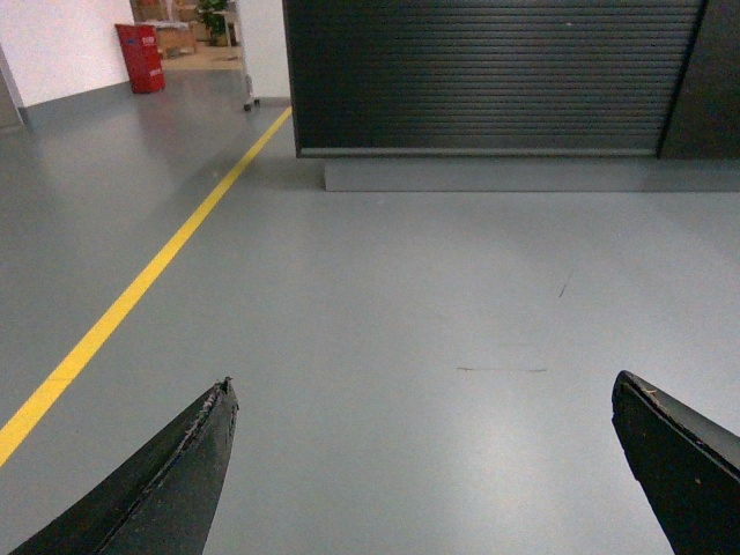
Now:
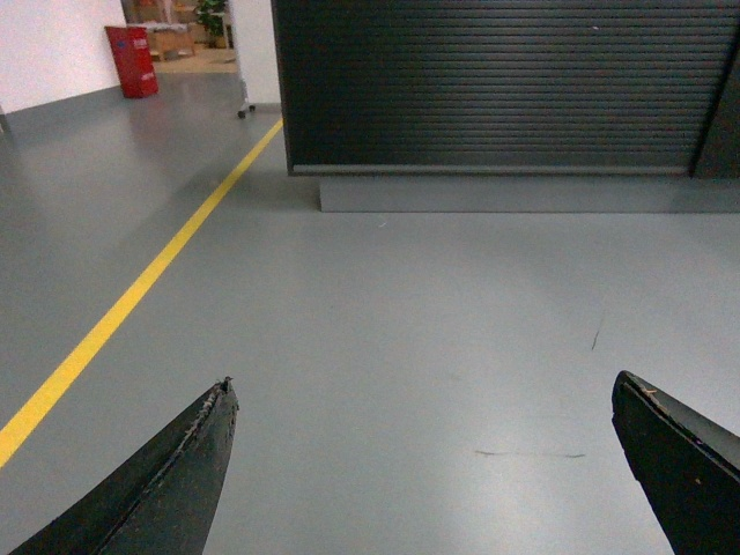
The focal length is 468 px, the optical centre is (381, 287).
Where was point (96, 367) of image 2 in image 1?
[128, 327]
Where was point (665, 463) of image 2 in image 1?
on the gripper
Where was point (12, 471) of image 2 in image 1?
[63, 408]
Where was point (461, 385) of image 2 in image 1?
[452, 339]
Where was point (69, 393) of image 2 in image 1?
[106, 348]
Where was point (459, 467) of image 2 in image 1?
[449, 404]
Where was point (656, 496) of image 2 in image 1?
on the gripper
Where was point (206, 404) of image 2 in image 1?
on the gripper
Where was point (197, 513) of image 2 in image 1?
on the gripper
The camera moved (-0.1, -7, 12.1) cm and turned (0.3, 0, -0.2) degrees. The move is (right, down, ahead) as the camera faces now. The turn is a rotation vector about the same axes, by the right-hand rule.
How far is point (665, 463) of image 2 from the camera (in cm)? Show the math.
Same point in image 1: it moves with the camera, so can't triangulate
Depth by eye ~ 8.3 cm
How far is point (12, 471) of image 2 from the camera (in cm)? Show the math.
Same point in image 1: (63, 408)
Lens distortion: small
With the camera's turn undone = (63, 408) rotated by (-0.3, 0, 0.2) degrees = (62, 410)
Parallax in y = 410 - 471 = -61 px
Pixels from centre = 410 - 287 = 123 px
Depth = (focal length * move down - pixels from centre * move ahead) / parallax = (468 * (-7) - 123 * 12.1) / (-61) = (-3276 - 1488.3) / (-61) = -4764.3 / (-61) = 78.1 cm
